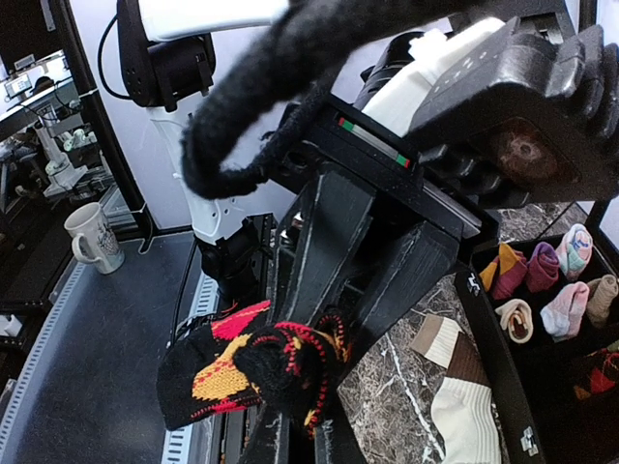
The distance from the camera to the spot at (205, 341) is 14.7 centimetres.
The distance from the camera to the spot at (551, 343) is 32.9 centimetres.
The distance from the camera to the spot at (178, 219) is 72.6 centimetres.
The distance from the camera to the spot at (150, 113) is 32.4 centimetres.
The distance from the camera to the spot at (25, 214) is 238.6 centimetres.
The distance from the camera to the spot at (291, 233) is 13.9 centimetres.
